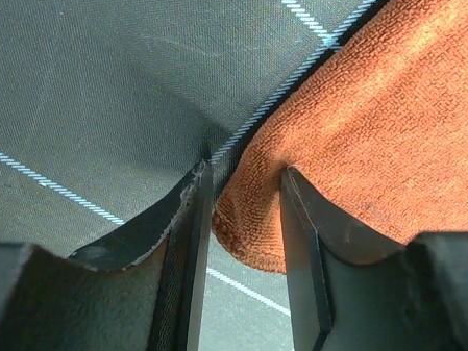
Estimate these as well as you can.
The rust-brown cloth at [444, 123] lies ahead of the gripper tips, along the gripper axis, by 1.2 cm.
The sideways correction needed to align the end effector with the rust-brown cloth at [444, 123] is 7.2 cm right.
